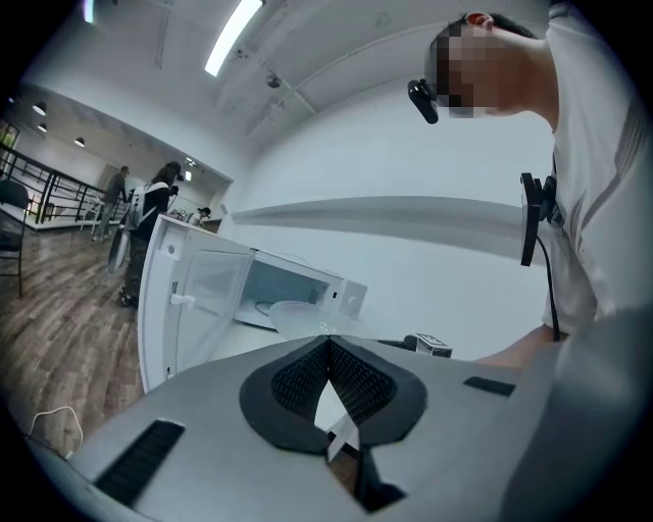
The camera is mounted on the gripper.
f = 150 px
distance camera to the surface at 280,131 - 213.6 cm
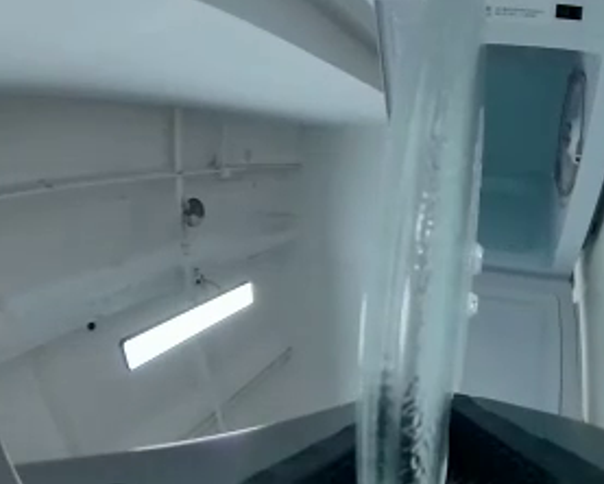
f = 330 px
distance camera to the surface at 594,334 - 25.3 cm
